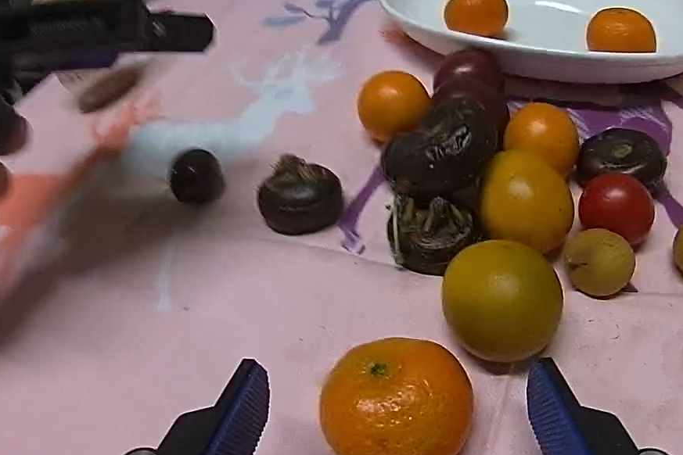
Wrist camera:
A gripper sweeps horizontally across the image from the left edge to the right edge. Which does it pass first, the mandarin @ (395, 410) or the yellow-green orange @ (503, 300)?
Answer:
the mandarin
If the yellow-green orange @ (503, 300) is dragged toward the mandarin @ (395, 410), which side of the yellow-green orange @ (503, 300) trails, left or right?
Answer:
right
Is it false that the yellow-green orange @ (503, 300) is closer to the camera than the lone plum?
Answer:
no
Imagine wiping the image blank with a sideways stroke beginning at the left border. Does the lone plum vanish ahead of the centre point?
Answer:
yes
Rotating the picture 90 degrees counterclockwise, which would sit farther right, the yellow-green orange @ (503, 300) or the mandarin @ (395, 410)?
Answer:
the mandarin
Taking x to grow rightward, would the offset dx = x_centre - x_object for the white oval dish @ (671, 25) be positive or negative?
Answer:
negative
